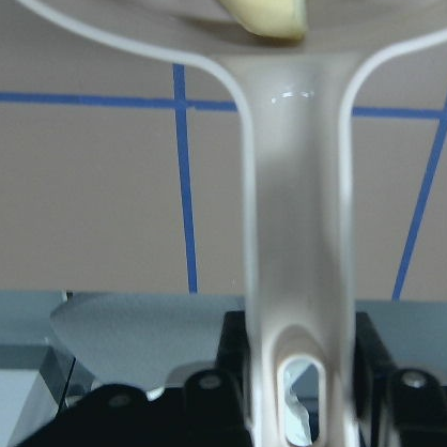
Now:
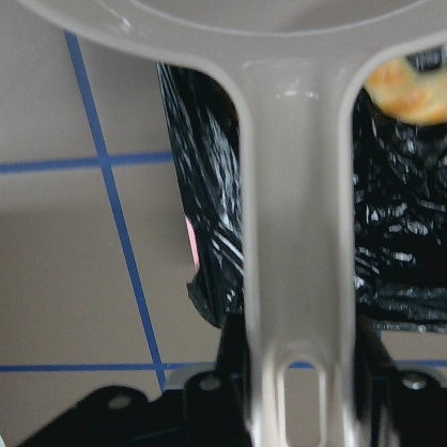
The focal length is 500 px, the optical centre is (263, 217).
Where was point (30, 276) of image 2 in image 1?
out of view
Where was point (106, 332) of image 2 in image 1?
out of view
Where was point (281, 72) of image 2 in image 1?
moved
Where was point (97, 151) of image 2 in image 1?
out of view
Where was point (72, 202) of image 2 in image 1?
out of view
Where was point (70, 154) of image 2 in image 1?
out of view
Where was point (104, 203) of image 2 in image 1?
out of view
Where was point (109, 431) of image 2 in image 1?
on the gripper
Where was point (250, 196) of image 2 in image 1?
moved
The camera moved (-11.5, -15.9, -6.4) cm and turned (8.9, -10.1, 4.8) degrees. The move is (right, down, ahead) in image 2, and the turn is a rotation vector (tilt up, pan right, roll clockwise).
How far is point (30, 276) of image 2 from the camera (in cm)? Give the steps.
Match in image 1: out of view, so can't triangulate
Estimated depth ≈ 51.5 cm
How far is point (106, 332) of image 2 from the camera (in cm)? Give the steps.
Match in image 1: out of view, so can't triangulate
Estimated depth ≈ 54.3 cm
